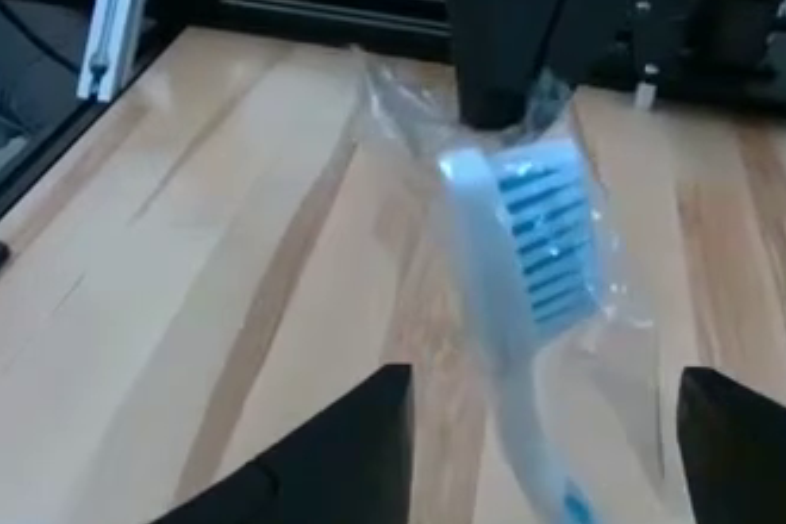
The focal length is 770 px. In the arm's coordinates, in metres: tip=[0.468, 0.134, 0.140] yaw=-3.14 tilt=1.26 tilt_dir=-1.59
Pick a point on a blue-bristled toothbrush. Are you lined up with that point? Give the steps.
Blue-bristled toothbrush: at (518, 189)
Spot straight below the gripper: (548, 395)
Error right in the image ≈ -0.008 m
Error up in the image ≈ 0.000 m
Image right, in the arm's axes = (cos(yaw), sin(yaw)) = (cos(-3.14), sin(-3.14)) = (-1.000, -0.002)
Image up, in the arm's axes = (-sin(yaw), cos(yaw)) = (0.002, -1.000)
Move = error right * image right + error up * image up = -0.008 * (-1.000, -0.002) + 0.000 * (0.002, -1.000) = (0.008, 0.000) m
Target = tip + move = (0.468, 0.134) + (0.008, 0.000) = (0.476, 0.134) m
Distance to move = sqrt(0.008^2 + 0.000^2) = 0.008 m
Lined up (within 0.02 m)? 0.008 < 0.02, so yes
